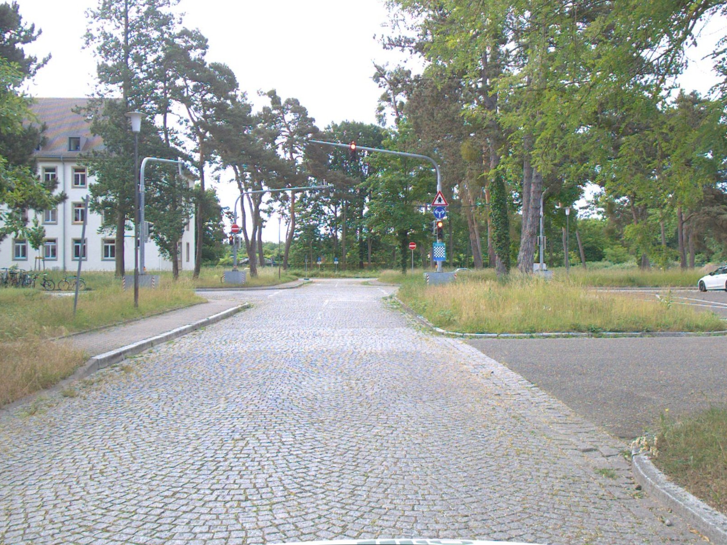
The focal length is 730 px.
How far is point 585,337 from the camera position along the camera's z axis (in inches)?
626

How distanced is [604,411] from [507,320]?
9118 millimetres

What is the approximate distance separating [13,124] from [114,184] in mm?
38394

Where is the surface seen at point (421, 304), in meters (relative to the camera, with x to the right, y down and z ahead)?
(1.98, 1.03, 25.06)

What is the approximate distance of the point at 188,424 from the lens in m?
7.09

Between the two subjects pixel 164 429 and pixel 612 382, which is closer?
pixel 164 429

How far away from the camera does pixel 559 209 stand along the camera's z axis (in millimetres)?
66250

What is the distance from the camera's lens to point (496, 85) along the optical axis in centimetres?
903

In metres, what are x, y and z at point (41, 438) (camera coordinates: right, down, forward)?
(-2.97, 1.46, 6.81)

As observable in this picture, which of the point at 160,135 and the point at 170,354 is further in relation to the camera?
the point at 160,135

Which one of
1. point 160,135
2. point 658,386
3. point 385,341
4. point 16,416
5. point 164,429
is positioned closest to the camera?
point 164,429

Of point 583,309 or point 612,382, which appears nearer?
point 612,382

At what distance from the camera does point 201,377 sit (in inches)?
400

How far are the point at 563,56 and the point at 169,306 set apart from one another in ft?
65.9

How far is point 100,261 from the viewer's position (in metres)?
75.2

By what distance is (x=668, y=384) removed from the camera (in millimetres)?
9340

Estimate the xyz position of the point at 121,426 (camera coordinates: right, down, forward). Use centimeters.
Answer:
(-236, 143, 722)

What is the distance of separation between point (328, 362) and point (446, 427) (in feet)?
15.0

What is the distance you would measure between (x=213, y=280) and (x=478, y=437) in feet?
172

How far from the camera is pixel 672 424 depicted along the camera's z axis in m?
6.26

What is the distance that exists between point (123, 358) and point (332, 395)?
18.2 feet

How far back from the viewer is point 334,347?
1346cm

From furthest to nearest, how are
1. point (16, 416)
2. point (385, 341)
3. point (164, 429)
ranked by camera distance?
point (385, 341), point (16, 416), point (164, 429)
